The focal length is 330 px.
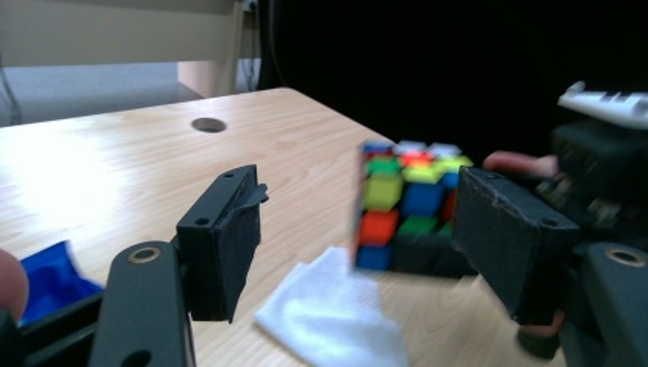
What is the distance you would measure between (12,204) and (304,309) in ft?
0.887

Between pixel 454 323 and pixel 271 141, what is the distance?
33.2 cm

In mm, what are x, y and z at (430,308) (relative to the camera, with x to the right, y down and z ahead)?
(95, 111, 295)

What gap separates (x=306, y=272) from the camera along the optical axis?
0.296 metres

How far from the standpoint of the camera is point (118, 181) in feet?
1.125

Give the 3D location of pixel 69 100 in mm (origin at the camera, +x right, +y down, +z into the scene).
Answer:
(-1412, -464, 1826)

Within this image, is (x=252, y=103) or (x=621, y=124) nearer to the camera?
(x=621, y=124)

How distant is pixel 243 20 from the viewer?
1.825 meters

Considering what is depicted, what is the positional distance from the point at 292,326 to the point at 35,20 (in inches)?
61.44

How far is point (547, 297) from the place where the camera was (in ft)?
0.227

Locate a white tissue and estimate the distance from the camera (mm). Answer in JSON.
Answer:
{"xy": [336, 311], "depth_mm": 271}

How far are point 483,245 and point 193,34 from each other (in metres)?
1.936

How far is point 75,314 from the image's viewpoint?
0.203ft

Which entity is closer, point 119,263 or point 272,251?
point 119,263

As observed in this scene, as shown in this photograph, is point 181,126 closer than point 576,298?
No

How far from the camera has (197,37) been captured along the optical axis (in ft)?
5.685

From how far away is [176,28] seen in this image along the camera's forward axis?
162.0cm

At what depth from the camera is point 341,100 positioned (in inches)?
47.95
